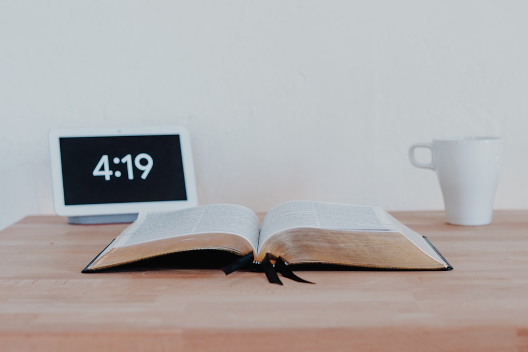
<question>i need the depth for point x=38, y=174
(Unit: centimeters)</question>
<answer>Roughly 103.5cm.</answer>
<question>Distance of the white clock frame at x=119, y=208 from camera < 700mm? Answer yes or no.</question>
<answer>No.</answer>
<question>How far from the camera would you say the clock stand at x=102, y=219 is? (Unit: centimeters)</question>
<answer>Roughly 95.2cm.</answer>
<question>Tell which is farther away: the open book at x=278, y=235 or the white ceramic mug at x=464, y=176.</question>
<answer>The white ceramic mug.</answer>
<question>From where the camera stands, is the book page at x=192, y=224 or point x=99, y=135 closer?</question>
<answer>The book page at x=192, y=224.</answer>
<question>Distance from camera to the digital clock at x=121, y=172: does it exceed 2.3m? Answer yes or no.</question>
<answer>No.</answer>
